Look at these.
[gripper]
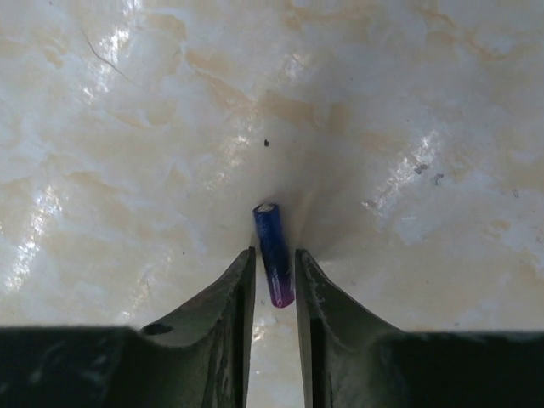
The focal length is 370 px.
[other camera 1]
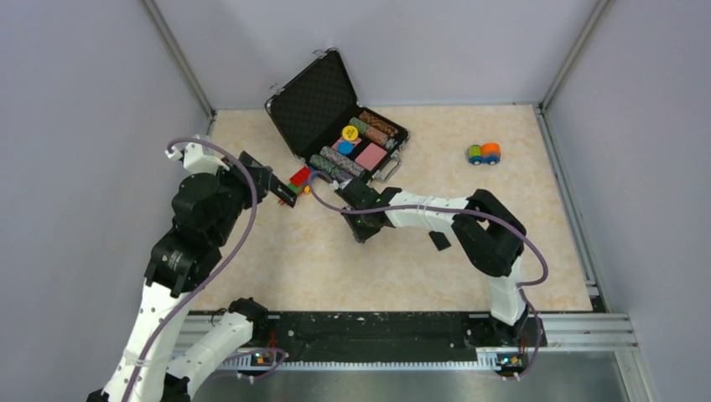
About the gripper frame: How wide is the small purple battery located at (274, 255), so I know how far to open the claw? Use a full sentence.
The true width of the small purple battery located at (274, 255) is 1.1 cm.
